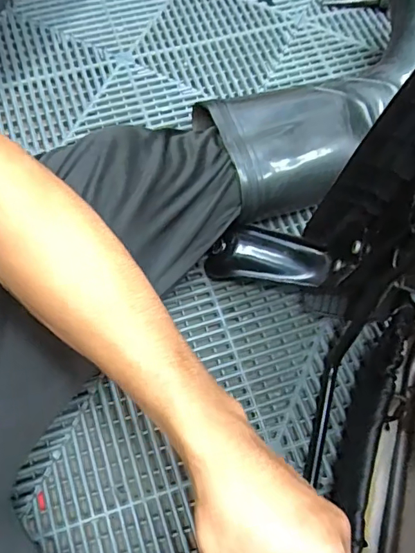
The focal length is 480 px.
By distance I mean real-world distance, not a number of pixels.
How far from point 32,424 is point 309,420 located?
288mm

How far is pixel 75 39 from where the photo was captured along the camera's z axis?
2.228 ft

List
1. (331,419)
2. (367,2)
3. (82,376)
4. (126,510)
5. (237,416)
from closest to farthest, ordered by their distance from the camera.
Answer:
(237,416) < (82,376) < (126,510) < (331,419) < (367,2)

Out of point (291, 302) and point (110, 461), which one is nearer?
point (110, 461)

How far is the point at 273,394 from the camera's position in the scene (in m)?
0.533

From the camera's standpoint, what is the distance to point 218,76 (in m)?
0.690

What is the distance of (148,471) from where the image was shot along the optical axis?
49.1 centimetres

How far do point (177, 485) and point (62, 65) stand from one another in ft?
1.869

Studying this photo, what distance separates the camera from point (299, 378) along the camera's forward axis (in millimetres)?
541

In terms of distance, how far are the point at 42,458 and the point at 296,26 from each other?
0.685 meters

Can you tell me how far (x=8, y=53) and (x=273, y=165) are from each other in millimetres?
419

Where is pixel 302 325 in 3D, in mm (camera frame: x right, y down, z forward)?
(107, 56, 565)

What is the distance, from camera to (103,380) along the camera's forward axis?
51.3 centimetres

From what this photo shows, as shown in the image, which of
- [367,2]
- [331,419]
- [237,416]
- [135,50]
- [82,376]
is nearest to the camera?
[237,416]

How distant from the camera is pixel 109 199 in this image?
1.411ft

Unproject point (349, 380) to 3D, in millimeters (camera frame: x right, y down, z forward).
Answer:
(155, 115, 550)

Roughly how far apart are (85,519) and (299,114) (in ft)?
1.578

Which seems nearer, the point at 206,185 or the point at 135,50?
the point at 206,185

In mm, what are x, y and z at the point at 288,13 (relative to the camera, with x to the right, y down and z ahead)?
(120, -401, 736)

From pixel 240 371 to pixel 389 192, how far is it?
240mm

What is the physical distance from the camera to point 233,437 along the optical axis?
11.40 inches

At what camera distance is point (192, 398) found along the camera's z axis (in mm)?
288

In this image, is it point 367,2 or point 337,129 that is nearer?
point 337,129
